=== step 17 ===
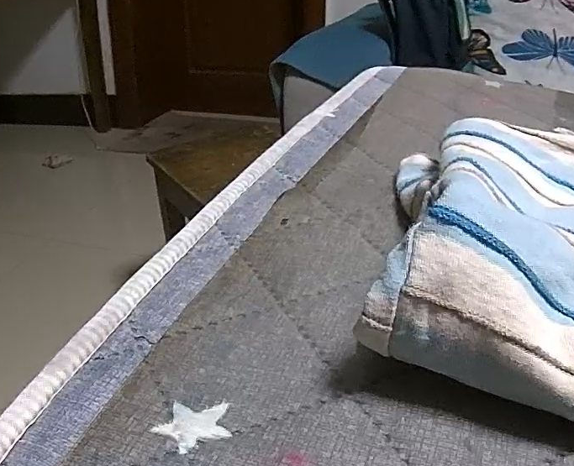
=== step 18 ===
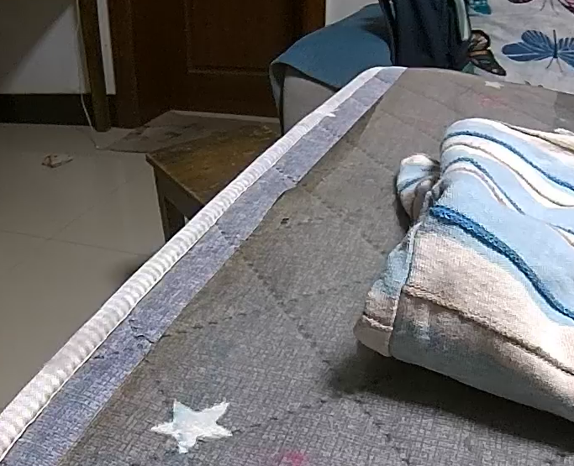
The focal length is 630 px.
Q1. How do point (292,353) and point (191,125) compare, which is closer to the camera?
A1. point (292,353)

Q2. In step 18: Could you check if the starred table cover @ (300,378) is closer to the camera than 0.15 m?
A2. no

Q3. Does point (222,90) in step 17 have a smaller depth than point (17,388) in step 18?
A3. no

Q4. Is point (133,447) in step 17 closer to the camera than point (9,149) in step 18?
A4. yes

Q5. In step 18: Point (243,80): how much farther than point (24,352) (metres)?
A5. about 1.454 m

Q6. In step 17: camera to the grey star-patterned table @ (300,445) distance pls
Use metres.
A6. about 0.187 m

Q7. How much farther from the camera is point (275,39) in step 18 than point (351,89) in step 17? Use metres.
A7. 2.163 m

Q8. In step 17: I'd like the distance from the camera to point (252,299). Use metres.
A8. about 0.259 m

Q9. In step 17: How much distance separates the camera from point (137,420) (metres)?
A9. about 0.197 m

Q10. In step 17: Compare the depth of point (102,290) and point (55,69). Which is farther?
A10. point (55,69)

